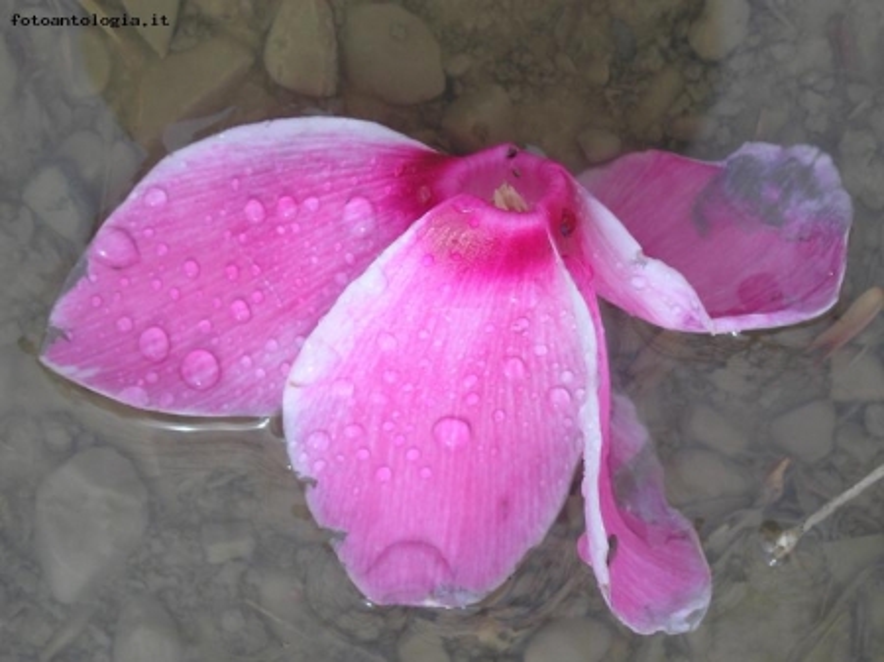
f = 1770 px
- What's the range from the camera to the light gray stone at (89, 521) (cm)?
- 14.6 cm
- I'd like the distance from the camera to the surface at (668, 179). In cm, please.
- 14.4 cm
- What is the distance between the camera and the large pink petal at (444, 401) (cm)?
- 13.1 cm
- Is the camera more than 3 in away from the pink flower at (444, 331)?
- Yes
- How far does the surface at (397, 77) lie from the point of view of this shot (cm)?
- 15.0 cm
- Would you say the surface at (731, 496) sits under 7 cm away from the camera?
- No
